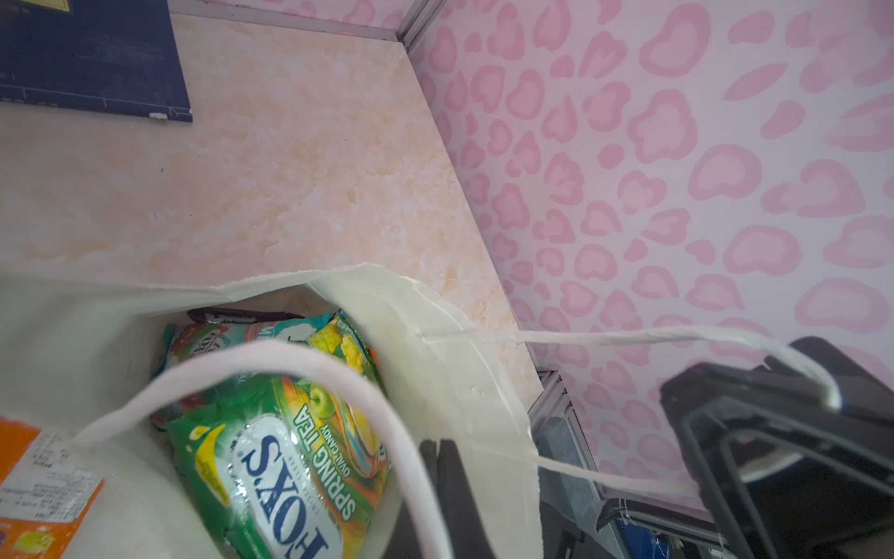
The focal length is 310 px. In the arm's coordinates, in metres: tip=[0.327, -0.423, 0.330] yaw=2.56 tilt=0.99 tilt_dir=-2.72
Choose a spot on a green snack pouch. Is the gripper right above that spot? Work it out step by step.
Green snack pouch: at (284, 464)
Spot straight below the gripper: (303, 427)
Error right in the image: about -0.006 m
Error up in the image: about -0.017 m
Image right, in the arm's axes = (cos(yaw), sin(yaw)) = (cos(2.56), sin(2.56)) = (-0.836, 0.549)
Image up, in the arm's axes = (-sin(yaw), cos(yaw)) = (-0.549, -0.836)
Move = error right * image right + error up * image up = -0.006 * (-0.836, 0.549) + (-0.017) * (-0.549, -0.836) = (0.014, 0.011) m
Goal = tip + move = (0.327, -0.423) + (0.014, 0.011) = (0.341, -0.412) m
Length of the move = sqrt(0.014^2 + 0.011^2) = 0.018 m
Lined up (within 0.02 m)? 0.018 < 0.02, so yes
